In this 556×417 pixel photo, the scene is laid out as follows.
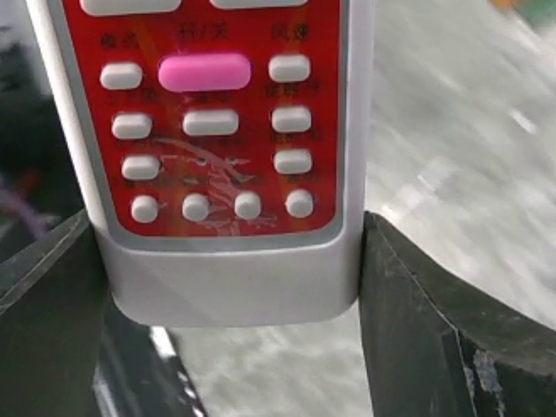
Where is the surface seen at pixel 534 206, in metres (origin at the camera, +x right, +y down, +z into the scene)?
(0.127, -0.001, 0.334)

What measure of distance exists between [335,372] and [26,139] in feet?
1.014

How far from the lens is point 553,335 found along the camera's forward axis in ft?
0.278

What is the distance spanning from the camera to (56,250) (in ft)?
0.381

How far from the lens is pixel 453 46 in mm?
367

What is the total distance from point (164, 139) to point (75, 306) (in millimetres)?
34

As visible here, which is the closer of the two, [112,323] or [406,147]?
[406,147]

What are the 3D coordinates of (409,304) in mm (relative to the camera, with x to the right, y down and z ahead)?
(19, 14, 97)

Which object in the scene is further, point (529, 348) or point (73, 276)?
point (73, 276)

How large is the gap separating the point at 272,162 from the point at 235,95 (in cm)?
1.5

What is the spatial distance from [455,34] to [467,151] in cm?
6.8

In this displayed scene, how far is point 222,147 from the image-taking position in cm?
11.3

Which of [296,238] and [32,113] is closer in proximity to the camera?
[296,238]

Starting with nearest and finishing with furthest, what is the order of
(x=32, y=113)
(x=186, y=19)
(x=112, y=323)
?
1. (x=186, y=19)
2. (x=112, y=323)
3. (x=32, y=113)

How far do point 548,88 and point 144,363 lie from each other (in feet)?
1.000

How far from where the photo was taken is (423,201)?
0.366m

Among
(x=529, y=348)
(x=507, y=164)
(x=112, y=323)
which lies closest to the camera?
(x=529, y=348)

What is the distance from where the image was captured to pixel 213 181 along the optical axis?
0.388 ft

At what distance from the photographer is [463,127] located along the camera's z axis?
14.12 inches

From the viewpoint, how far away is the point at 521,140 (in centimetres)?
34.2

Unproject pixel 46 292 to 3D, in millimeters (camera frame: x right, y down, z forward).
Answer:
(-36, 13, 103)

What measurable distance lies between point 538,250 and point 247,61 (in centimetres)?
26.8

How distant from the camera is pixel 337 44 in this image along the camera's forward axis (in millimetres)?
101
